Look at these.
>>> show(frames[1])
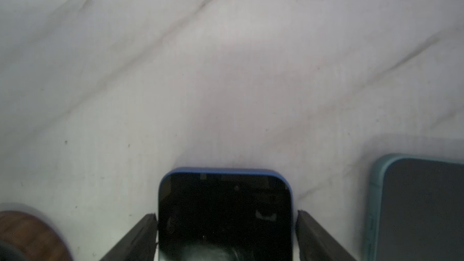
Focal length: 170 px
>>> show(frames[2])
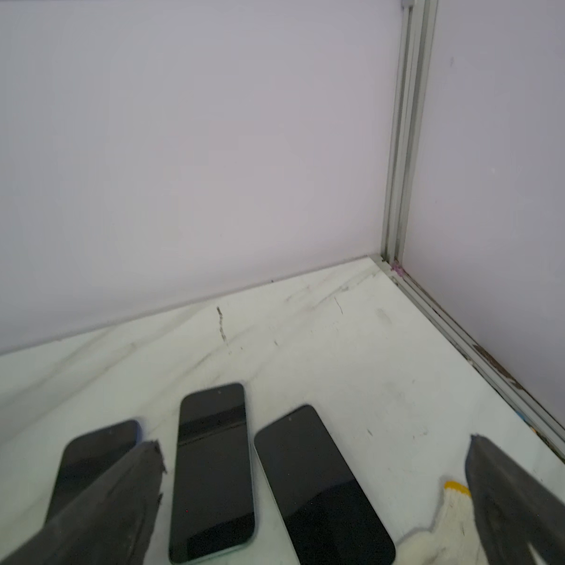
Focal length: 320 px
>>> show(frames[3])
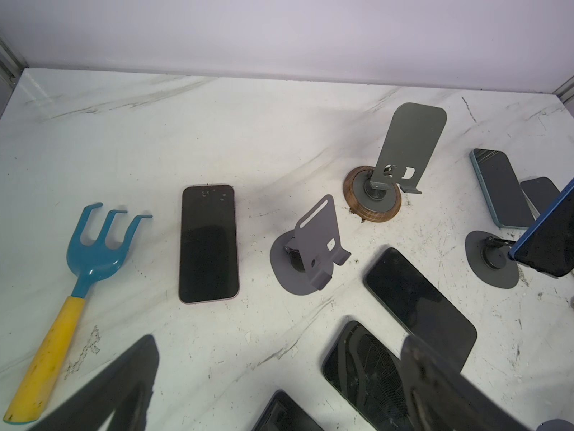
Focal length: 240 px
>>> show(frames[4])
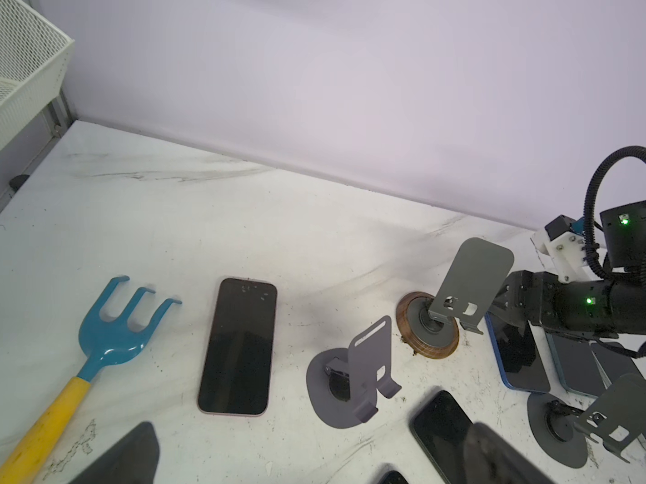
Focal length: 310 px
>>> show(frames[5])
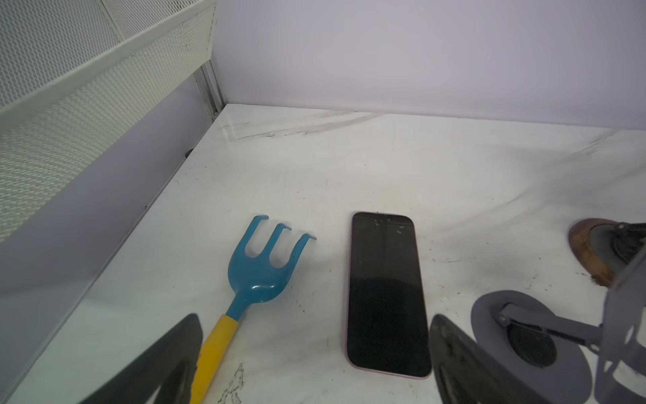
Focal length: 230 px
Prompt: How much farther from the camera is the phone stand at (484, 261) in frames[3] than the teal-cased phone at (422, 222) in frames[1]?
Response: 27.6 centimetres

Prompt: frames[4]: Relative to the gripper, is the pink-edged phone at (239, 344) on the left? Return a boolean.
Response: true

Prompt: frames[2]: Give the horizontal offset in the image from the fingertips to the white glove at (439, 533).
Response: 10.4 centimetres to the right

